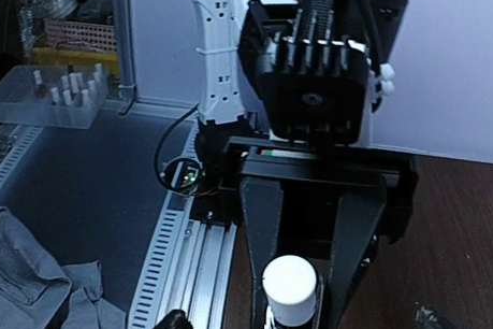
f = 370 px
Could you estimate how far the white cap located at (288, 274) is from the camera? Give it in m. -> 0.10
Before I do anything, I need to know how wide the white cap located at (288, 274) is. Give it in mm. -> 15
